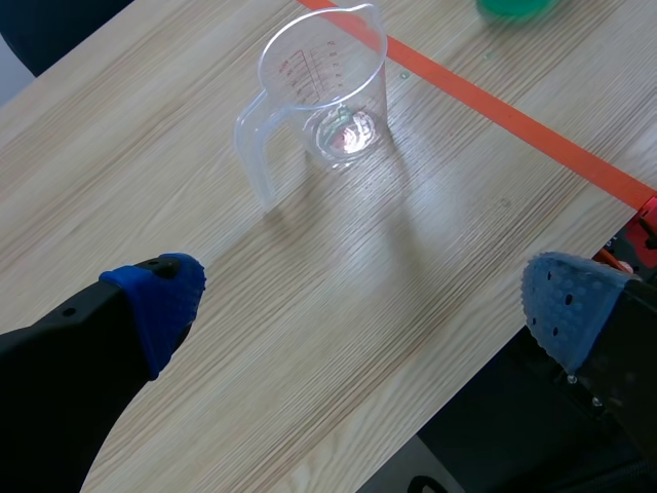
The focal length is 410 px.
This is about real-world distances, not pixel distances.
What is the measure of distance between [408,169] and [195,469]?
0.272 metres

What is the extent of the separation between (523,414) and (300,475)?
292 millimetres

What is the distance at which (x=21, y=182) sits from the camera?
1.422ft

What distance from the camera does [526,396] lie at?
1.450ft

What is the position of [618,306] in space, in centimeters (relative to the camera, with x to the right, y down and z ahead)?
(5.5, 1.0, 7.7)

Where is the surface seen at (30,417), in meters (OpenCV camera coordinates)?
(-0.047, 0.026, 0.063)

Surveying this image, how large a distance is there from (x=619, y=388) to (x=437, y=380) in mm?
192

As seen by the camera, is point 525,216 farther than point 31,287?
No

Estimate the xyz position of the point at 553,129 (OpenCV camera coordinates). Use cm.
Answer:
(17.1, -9.6, 30.8)

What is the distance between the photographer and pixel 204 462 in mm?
276

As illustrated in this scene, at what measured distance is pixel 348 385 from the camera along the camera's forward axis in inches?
10.75

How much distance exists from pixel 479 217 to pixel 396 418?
154 mm

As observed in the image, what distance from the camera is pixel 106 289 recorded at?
0.081m

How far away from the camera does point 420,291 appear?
28.6cm

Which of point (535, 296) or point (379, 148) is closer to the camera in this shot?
point (535, 296)

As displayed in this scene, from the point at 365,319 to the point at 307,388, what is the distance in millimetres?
63

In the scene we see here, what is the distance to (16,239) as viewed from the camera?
1.318 feet

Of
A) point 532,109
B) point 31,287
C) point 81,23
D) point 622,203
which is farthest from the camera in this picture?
point 81,23

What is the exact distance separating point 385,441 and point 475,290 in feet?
0.382

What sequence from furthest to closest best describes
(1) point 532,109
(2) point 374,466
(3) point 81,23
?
1. (3) point 81,23
2. (1) point 532,109
3. (2) point 374,466

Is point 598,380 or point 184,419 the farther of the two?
point 184,419

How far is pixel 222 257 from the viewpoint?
33.6cm

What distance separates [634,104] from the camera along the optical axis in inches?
11.79
